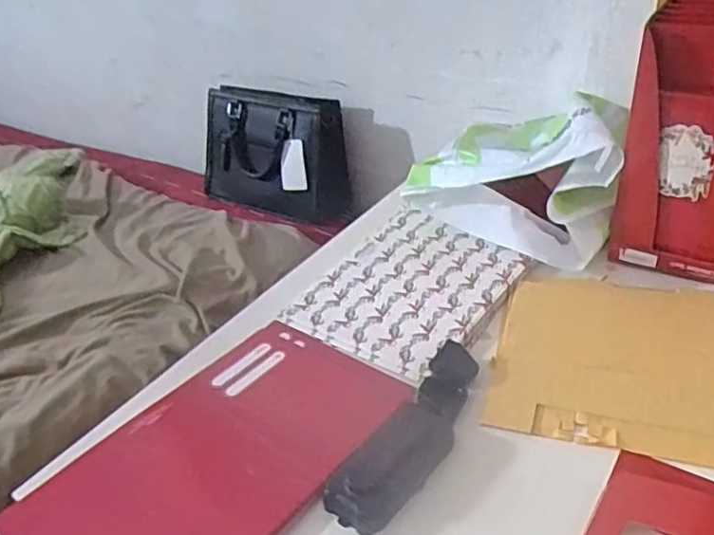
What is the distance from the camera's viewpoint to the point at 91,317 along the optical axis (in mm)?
848

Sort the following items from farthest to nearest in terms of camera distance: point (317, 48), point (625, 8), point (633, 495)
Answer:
point (317, 48), point (625, 8), point (633, 495)

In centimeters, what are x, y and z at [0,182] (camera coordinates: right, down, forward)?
(-61.4, -14.7, 112.5)

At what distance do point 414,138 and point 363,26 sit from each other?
193 millimetres

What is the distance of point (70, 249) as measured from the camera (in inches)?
40.86

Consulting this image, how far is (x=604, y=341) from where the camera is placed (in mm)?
568

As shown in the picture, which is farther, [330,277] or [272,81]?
[272,81]

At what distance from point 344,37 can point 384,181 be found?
24.3 centimetres

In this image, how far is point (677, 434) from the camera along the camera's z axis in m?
0.48

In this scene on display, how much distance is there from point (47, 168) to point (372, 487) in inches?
40.85

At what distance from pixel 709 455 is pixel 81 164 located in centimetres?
120.9

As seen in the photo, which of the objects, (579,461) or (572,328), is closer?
(579,461)

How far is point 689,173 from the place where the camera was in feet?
1.90

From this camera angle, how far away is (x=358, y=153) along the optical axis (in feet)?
3.62

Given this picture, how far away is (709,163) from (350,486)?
42.4cm

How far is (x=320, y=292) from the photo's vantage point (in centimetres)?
66.1

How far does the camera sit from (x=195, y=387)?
0.57 m

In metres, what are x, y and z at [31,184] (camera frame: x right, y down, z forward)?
(-0.508, -0.130, 1.020)

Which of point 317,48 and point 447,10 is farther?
point 317,48

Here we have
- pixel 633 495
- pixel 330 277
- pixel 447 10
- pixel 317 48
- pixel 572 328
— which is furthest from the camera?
pixel 317 48

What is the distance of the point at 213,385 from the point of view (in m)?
0.56

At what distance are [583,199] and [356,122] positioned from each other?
0.50m

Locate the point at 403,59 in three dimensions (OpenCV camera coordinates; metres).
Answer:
(0.072, -0.326, 0.997)
